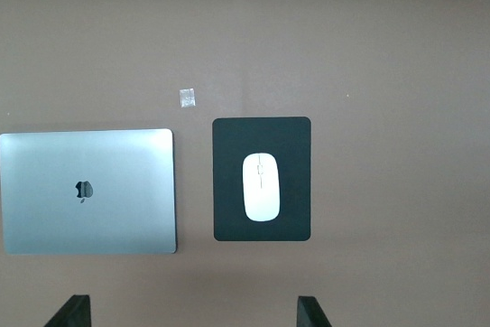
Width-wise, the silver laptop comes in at 21 centimeters.
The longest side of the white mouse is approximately 11 centimeters.
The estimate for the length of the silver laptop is 30 centimeters.
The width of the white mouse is 6 centimeters.
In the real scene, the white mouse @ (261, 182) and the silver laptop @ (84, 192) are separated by 30 centimeters, point to point.
